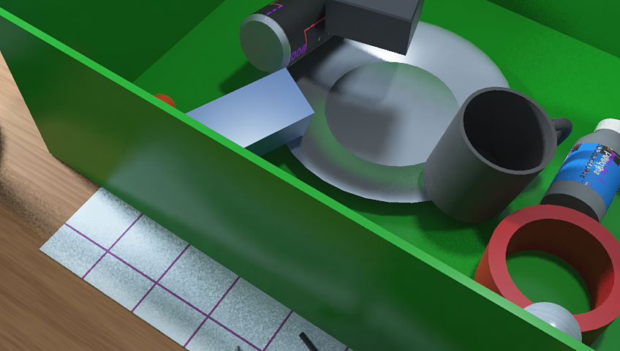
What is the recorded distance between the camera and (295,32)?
1.875 feet

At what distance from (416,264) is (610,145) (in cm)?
27.4

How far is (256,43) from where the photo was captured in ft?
1.905

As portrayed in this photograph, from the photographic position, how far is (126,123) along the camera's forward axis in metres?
0.464

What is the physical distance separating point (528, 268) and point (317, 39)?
0.256 m

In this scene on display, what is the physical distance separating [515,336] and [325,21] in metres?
0.327

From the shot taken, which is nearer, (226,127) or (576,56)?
(226,127)

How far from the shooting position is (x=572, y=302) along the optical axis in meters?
0.531

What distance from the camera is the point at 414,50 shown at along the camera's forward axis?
0.668m

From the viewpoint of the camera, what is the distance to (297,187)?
386 mm

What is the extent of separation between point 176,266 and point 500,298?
0.280 metres

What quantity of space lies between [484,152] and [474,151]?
0.101m

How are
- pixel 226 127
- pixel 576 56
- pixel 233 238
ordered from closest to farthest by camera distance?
pixel 233 238, pixel 226 127, pixel 576 56

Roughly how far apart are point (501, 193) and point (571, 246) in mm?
79

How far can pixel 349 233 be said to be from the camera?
0.388 metres

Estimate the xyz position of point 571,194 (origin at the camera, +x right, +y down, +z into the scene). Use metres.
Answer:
(0.199, 0.015, 0.532)

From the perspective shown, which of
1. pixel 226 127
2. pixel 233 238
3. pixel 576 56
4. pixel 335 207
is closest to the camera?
pixel 335 207

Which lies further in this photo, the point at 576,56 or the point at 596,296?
the point at 576,56

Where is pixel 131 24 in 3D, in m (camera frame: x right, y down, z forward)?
(-0.155, -0.131, 0.608)

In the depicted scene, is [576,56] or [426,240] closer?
[426,240]

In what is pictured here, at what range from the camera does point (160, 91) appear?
2.118 ft

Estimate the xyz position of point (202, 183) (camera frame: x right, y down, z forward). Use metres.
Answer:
(-0.070, 0.006, 0.458)

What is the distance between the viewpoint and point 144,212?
0.569 metres
